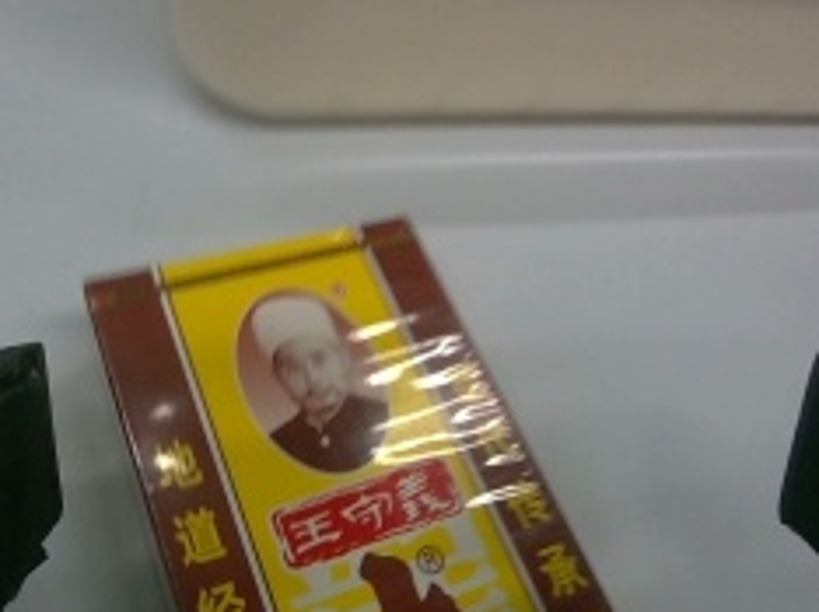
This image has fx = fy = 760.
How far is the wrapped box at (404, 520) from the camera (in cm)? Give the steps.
Physical span ≈ 5.7 cm
Endpoints: (173, 588), (543, 480)
Span in pixels = √((543 - 173)² + (588 - 480)²) = 385 px
Distance = focal length × physical span / span in pixels = 760 × 5.7 / 385 = 11.3 cm
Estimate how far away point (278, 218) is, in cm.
16.6
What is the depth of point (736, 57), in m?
0.184
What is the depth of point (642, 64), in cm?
18.0
